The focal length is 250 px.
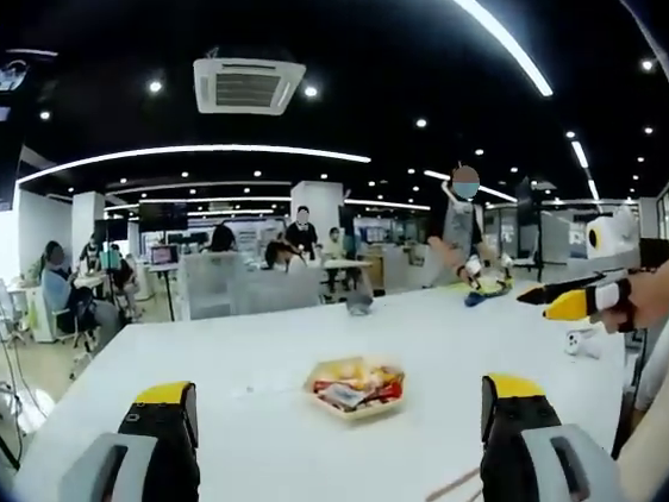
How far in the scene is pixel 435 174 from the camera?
16.893 ft

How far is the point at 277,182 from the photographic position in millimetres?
5719

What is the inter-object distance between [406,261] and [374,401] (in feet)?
15.616

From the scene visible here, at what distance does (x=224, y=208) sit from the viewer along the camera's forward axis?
550.7 centimetres

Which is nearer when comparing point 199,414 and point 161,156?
point 199,414

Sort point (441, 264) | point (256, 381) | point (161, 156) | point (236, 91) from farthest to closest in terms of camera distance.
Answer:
point (161, 156) → point (236, 91) → point (441, 264) → point (256, 381)

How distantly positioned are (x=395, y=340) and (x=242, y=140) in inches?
152.41

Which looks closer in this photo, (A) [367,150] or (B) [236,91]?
(B) [236,91]

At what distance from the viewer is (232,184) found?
18.071 ft

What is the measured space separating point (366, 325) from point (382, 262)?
4.067m

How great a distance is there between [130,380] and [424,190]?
614.6 cm

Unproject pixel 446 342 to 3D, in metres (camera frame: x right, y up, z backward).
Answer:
(0.336, -0.267, -0.665)

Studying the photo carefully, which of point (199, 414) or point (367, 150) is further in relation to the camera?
point (367, 150)

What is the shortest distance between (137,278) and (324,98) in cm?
407.4

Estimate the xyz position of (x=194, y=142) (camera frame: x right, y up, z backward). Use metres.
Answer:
(-2.145, 1.713, -3.212)

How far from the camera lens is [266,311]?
45.03 inches

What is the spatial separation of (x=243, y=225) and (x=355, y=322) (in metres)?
5.259

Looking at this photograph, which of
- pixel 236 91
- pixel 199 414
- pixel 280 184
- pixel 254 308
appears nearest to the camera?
pixel 199 414

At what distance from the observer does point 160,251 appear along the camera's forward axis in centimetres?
236.2

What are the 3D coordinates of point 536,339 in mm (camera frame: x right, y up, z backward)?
(628, -263, -561)

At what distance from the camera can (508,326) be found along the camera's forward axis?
709mm

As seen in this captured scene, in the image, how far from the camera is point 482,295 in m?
1.110

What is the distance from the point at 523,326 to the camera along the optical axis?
0.682m
